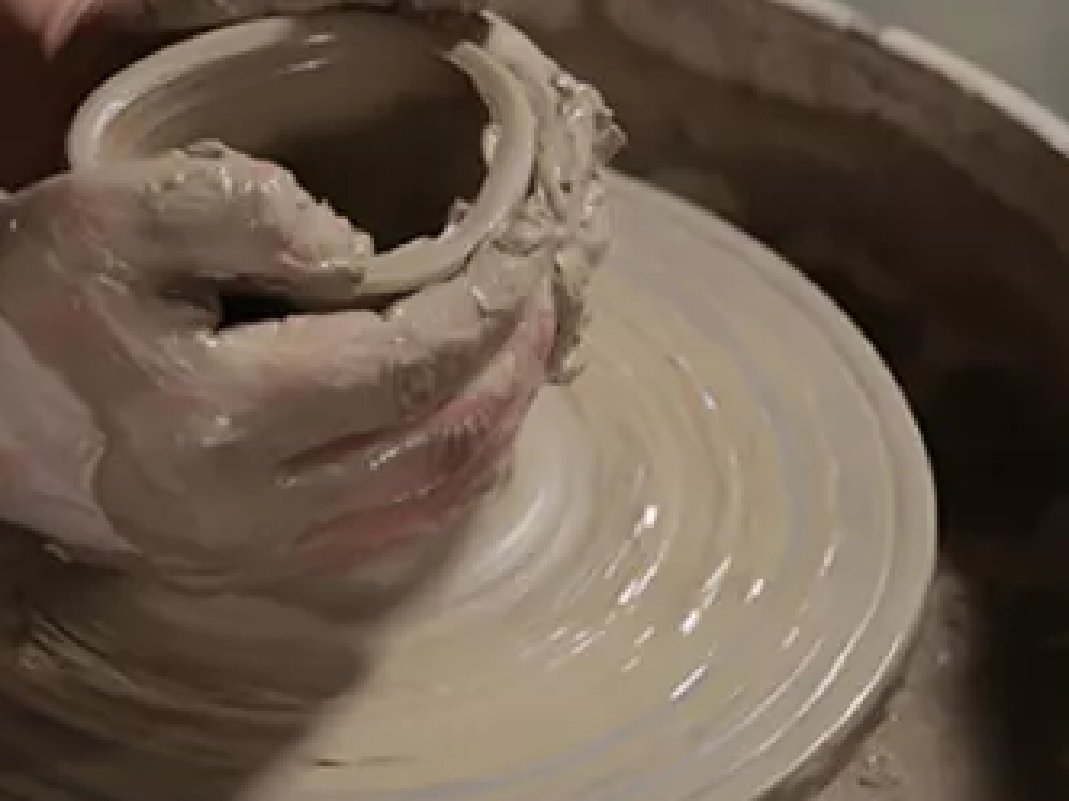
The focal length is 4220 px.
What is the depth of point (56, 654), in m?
1.02
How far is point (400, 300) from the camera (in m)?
0.97
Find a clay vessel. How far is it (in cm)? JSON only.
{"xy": [342, 127], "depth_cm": 108.4}
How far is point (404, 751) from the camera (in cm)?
101.0
